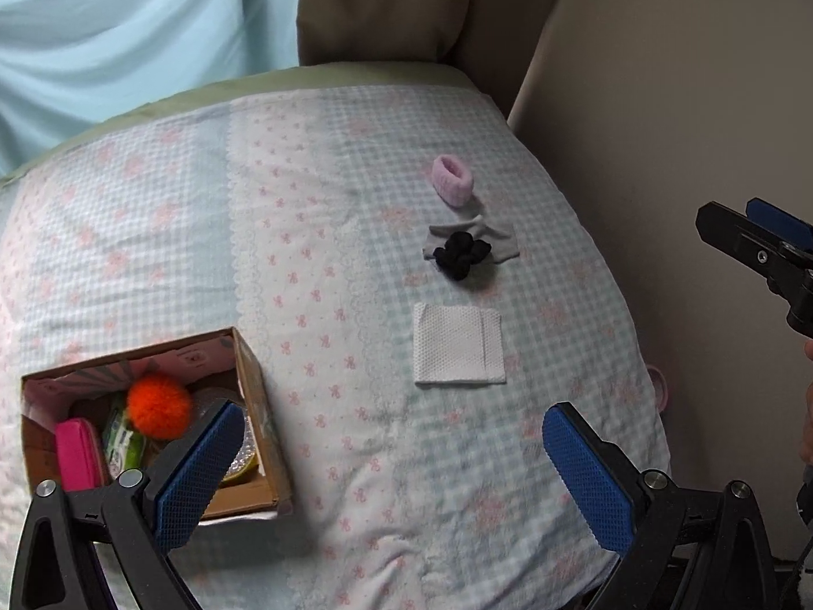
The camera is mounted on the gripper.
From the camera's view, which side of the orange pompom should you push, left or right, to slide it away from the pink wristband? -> right
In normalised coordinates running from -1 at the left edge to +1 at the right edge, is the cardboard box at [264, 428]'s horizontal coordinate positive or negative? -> negative
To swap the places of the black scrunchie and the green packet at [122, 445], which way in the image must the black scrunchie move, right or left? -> left
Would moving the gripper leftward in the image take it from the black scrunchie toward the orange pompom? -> yes
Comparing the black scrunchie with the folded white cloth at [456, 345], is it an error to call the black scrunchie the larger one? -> yes
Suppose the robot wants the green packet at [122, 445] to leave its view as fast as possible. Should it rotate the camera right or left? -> right
